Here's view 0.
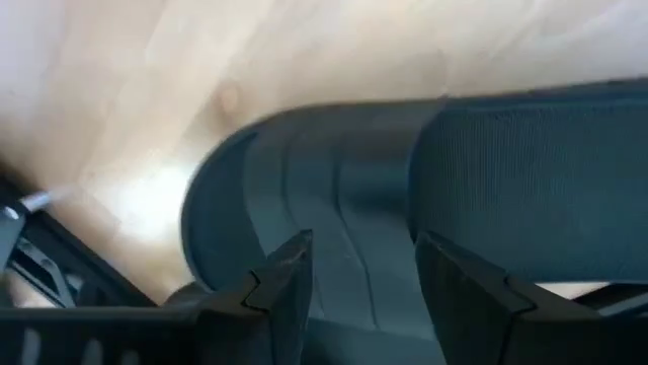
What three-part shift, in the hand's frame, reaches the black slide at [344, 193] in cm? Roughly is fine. The move that takes the tool tip to the black slide at [344, 193], in its own frame, is 0 centimeters to the left, 1 centimeter up and 2 centimeters forward.
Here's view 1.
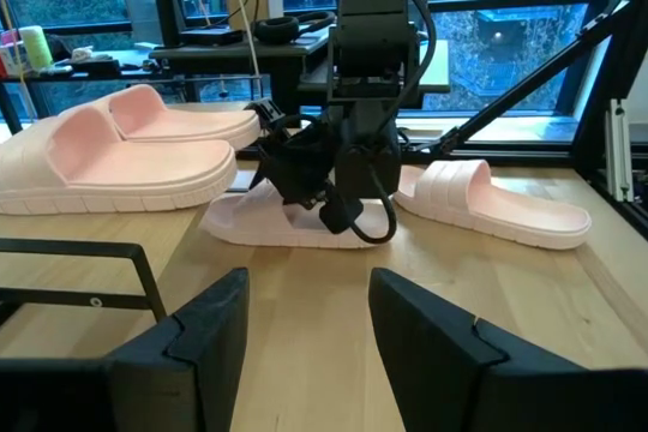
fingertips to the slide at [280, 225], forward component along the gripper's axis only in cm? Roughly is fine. Along the gripper's pointing direction, the slide at [280, 225] lies ahead of the fingertips by 38 centimeters.
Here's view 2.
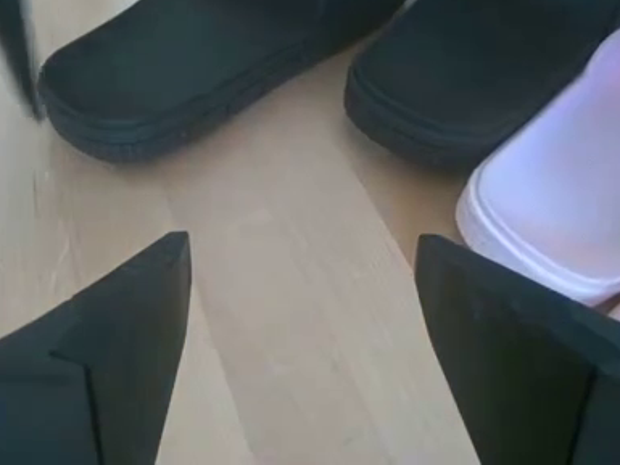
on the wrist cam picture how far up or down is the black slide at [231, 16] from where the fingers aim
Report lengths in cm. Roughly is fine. Aligning the fingers with the black slide at [231, 16], as seen in the wrist camera, takes a vertical move of 3 centimeters up.
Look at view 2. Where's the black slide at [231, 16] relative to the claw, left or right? To center on the black slide at [231, 16], the arm must translate left.
